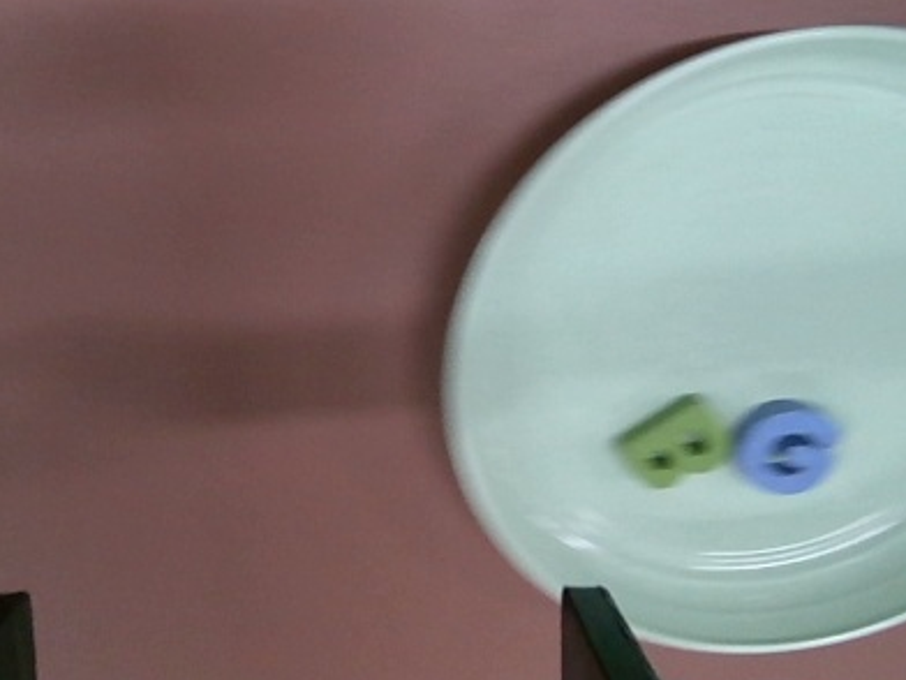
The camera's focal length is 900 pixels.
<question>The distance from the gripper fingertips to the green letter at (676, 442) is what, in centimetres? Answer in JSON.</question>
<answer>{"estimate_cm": 16.3}</answer>
